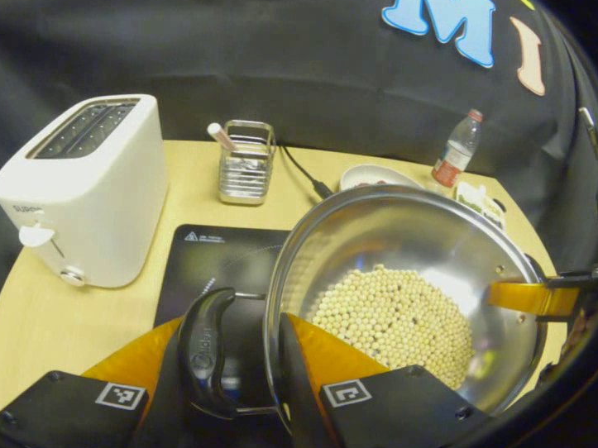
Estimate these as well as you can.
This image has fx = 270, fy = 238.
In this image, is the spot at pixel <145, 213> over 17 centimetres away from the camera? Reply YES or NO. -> YES
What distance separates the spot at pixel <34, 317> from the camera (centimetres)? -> 18.2
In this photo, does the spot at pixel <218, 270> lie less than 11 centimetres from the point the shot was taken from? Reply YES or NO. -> NO
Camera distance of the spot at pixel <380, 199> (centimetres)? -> 23.9
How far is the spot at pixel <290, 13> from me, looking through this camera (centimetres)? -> 32.3
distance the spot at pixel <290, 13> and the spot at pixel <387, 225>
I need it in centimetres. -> 42.2
